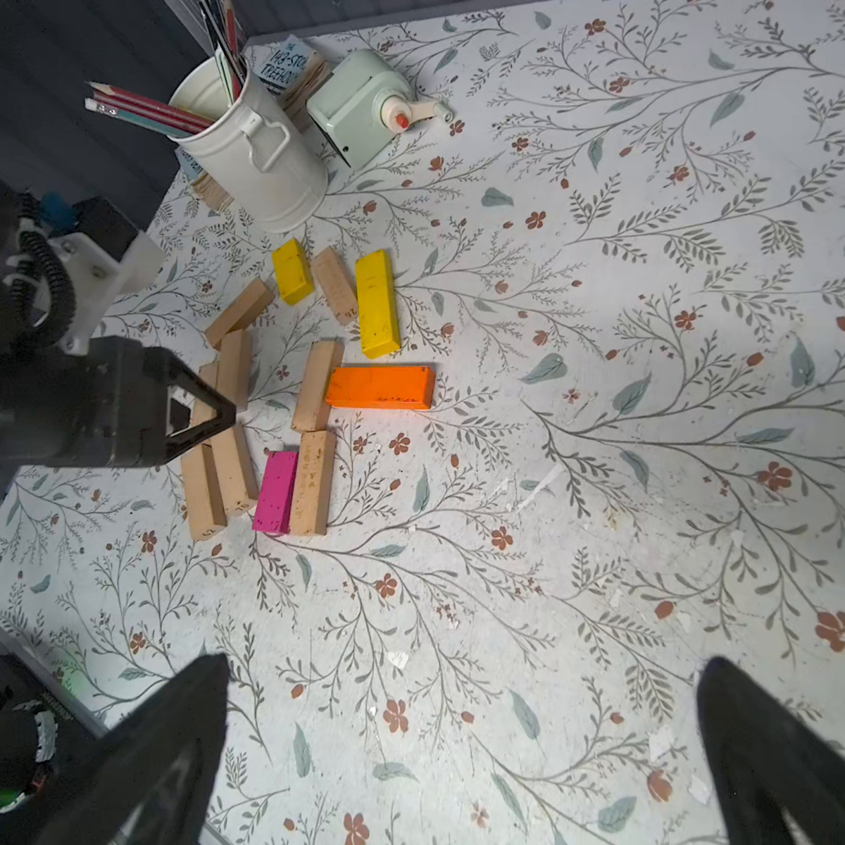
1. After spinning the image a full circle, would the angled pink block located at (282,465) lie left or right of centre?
Left.
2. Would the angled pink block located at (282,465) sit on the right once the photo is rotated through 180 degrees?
Yes.
